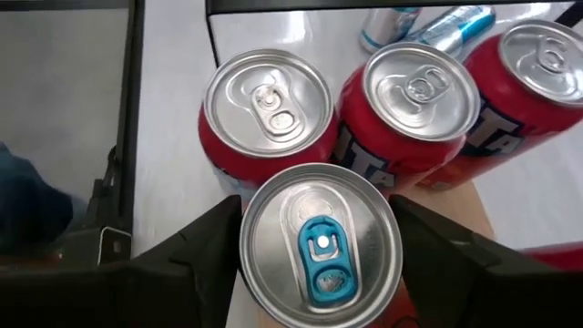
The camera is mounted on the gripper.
<question>Find which of the cylindrical blue-tabbed aluminium can @ x=466, y=21 and the red can @ x=410, y=103 is closer to the robot's fingertips.</question>
<answer>red can</answer>
